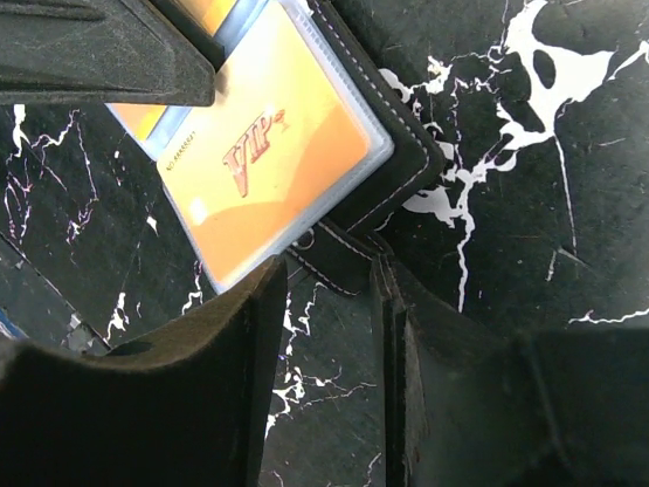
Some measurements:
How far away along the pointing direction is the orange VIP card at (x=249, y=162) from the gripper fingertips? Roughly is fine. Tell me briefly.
Approx. 1 in.
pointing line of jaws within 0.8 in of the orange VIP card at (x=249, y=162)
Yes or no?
No.
